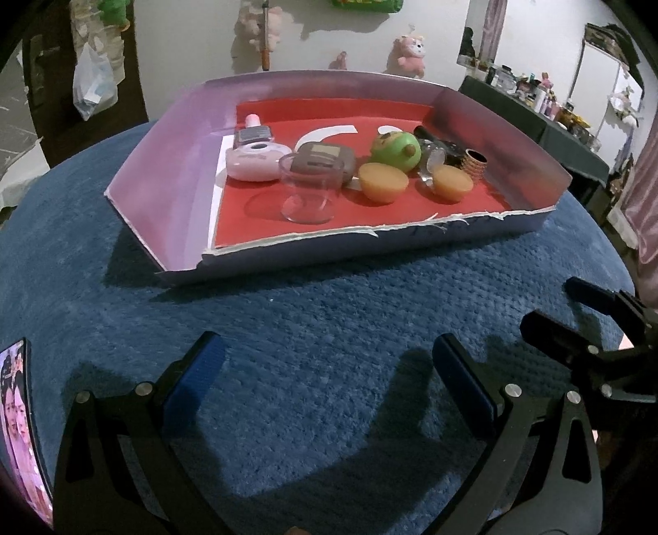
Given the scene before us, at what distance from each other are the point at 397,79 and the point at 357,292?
0.276 meters

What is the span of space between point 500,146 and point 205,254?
0.293 metres

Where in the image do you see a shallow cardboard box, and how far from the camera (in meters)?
(370, 247), 0.126 meters

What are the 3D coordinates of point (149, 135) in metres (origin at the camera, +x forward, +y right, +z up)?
(0.104, -0.100, 0.072)

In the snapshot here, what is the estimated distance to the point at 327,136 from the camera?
0.801ft

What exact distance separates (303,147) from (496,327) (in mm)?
189

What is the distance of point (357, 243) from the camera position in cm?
11.7

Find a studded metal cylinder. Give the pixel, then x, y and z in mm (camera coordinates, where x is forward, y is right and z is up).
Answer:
[473, 164], at (189, 132, 89)

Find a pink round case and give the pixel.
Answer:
[255, 161]

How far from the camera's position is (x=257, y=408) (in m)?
0.093

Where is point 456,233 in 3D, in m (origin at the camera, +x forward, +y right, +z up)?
(0.137, 0.077, 0.018)

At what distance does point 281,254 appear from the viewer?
0.111m

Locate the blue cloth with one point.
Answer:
(329, 296)

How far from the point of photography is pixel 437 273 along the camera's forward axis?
14.4cm

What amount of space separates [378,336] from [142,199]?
0.442 ft

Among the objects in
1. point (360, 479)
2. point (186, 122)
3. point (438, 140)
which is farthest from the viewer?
point (438, 140)

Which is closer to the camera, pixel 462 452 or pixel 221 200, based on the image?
pixel 462 452

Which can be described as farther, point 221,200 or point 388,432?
point 221,200

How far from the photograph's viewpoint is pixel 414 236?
0.124 meters

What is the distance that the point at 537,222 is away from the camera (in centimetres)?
15.7

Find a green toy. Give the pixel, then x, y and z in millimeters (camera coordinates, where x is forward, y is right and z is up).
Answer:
(395, 150), at (175, 53, 86)

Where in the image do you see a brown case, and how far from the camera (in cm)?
(325,158), 17.8 cm

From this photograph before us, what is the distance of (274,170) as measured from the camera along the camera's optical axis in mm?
169
